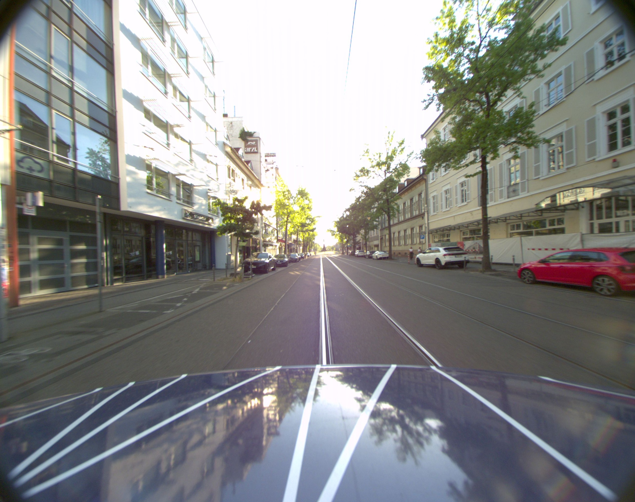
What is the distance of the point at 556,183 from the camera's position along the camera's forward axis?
1316 cm

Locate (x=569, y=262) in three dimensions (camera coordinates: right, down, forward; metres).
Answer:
(8.79, 0.32, 7.81)

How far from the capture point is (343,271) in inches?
690

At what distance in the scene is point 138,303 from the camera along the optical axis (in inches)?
309

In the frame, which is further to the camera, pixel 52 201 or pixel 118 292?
pixel 118 292

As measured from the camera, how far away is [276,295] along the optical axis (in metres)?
8.85

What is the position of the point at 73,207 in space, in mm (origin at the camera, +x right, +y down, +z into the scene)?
(-9684, -1840, 8819)

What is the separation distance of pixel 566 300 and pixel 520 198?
1176cm

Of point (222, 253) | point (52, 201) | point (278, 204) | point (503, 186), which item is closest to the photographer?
point (52, 201)

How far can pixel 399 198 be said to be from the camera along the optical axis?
34.0 metres

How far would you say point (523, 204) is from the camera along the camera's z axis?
1532 cm

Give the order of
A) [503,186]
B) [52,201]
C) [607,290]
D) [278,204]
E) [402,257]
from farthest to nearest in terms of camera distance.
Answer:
[402,257] > [278,204] > [503,186] > [52,201] > [607,290]

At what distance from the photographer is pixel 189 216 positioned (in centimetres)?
1517

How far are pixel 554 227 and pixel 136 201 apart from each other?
23.3 meters

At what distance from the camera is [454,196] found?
23.3 m

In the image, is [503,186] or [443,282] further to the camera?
[503,186]

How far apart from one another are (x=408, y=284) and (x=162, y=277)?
14.1 metres

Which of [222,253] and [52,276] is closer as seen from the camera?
[52,276]

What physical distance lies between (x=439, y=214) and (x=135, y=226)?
1112 inches

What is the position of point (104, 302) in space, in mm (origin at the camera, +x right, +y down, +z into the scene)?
(-7833, 1773, 8142)

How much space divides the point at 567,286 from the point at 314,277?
10.9 meters

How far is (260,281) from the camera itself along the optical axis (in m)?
13.6

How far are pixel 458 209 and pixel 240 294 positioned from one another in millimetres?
22773
